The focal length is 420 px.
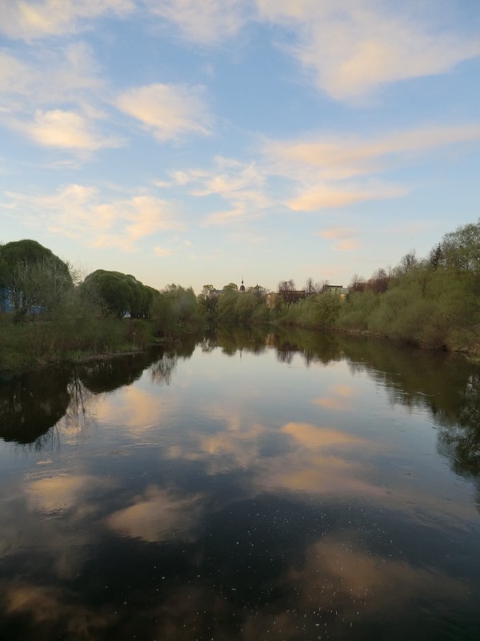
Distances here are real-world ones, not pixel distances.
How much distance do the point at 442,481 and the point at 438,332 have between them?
39.7 m

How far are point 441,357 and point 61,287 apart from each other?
3636 cm

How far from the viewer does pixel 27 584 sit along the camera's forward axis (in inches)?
282

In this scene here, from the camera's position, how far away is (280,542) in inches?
338

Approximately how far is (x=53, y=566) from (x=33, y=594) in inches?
29.9

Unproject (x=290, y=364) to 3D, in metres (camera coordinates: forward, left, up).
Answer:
(37.44, -4.46, -3.89)

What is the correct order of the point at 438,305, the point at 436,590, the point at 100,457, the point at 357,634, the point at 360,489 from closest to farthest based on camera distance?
the point at 357,634 → the point at 436,590 → the point at 360,489 → the point at 100,457 → the point at 438,305

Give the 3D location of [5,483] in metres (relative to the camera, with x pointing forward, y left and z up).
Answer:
(11.29, 6.32, -4.38)

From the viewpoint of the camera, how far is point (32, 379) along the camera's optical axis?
25.5 metres

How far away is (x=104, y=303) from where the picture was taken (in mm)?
46250

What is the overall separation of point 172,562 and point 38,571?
7.79ft

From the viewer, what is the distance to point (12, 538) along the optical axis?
854cm

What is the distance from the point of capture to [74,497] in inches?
410

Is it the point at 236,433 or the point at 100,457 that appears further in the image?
the point at 236,433

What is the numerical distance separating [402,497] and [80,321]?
28.6m

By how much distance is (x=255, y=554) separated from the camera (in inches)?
322

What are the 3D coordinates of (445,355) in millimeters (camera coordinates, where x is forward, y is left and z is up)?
(44406, -21710, -3682)

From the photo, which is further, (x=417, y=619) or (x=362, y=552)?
(x=362, y=552)

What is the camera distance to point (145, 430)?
16.1 meters

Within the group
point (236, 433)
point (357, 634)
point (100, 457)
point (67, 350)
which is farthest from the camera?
point (67, 350)

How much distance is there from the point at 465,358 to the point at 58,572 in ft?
138

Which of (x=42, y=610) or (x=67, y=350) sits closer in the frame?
(x=42, y=610)

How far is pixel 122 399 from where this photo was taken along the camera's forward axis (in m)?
21.8
